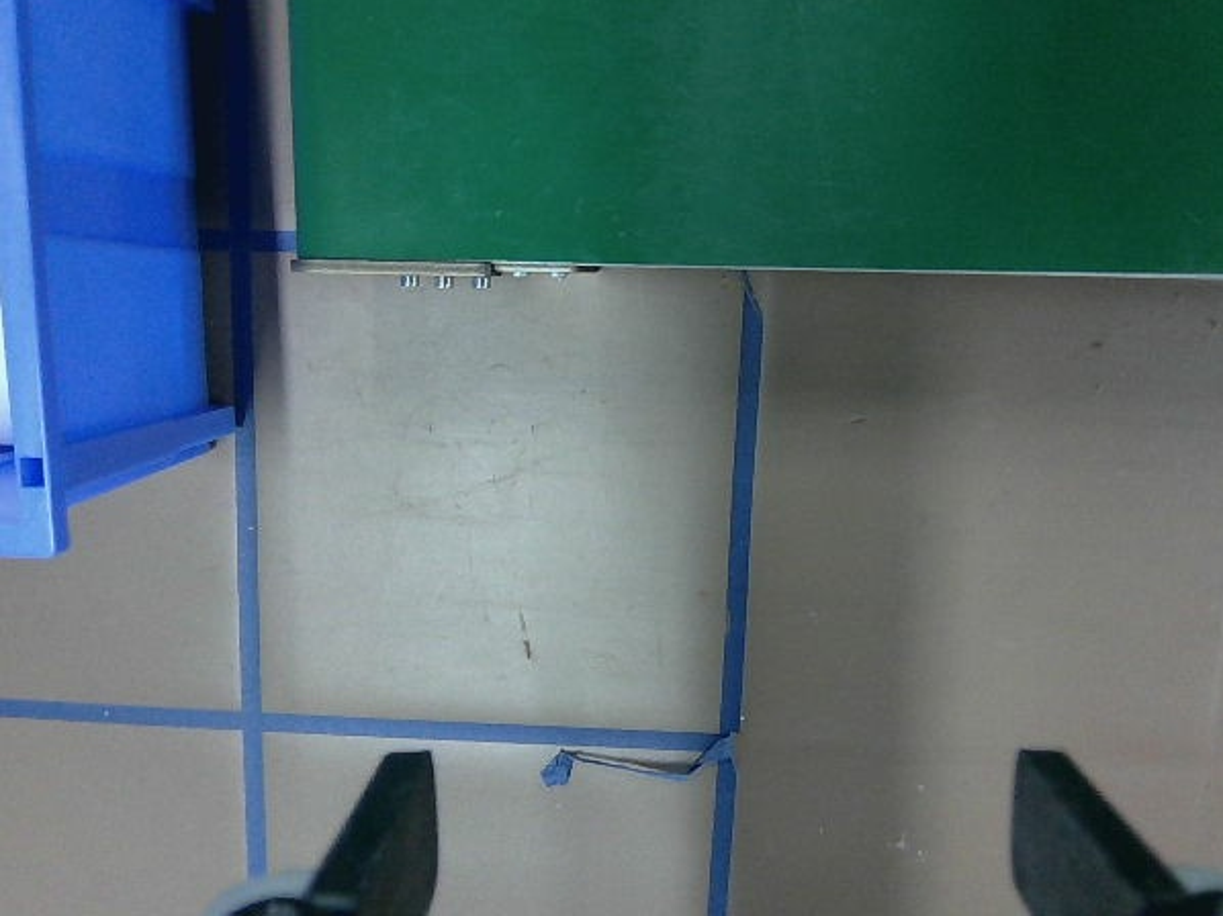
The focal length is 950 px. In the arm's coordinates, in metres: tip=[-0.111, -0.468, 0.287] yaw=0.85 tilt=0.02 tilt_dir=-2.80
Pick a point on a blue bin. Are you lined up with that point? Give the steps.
Blue bin: pixel (103, 354)
Going straight down, the gripper lands at: (699, 484)
Gap right in the image ≈ -0.228 m
Gap up in the image ≈ 0.069 m
Image right, in the arm's axes = (cos(yaw), sin(yaw)) = (cos(0.85), sin(0.85)) = (0.660, 0.751)
Image up, in the arm's axes = (-sin(yaw), cos(yaw)) = (-0.751, 0.660)
Move = gap right × image right + gap up × image up = -0.228 × (0.660, 0.751) + 0.069 × (-0.751, 0.660) = (-0.202, -0.126) m
New position = tip + move = (-0.111, -0.468) + (-0.202, -0.126) = (-0.313, -0.594) m
Length of the move = √((-0.202)² + (-0.126)²) = 0.238 m
Lined up (within 0.02 m)? 0.238 ≥ 0.02, so no
